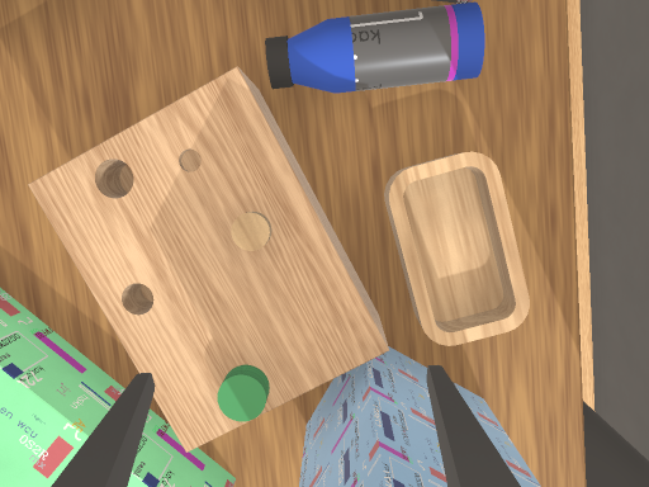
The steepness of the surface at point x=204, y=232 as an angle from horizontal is 0°.
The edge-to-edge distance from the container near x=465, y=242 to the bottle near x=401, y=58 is 44 mm.
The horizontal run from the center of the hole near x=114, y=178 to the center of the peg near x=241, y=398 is 134 mm.
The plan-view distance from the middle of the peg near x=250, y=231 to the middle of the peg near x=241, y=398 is 88 mm.
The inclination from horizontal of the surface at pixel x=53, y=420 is 1°.
